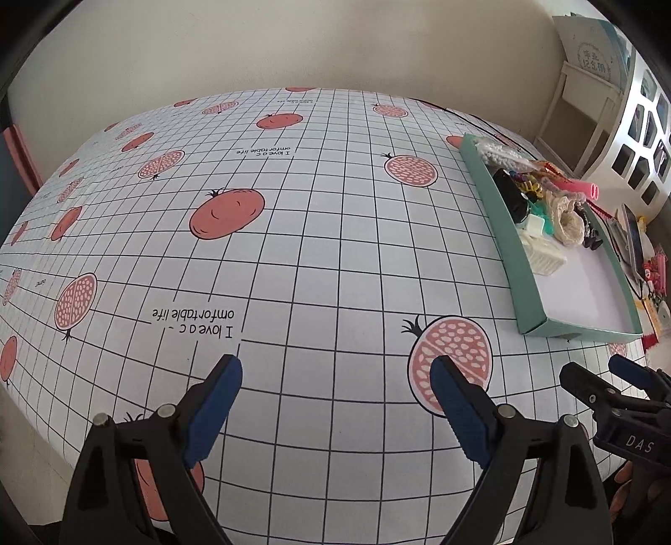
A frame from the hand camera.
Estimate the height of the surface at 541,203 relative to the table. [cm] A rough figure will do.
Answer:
2 cm
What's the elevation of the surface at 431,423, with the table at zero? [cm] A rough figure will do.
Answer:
0 cm
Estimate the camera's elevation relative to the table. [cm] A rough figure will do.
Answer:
14 cm
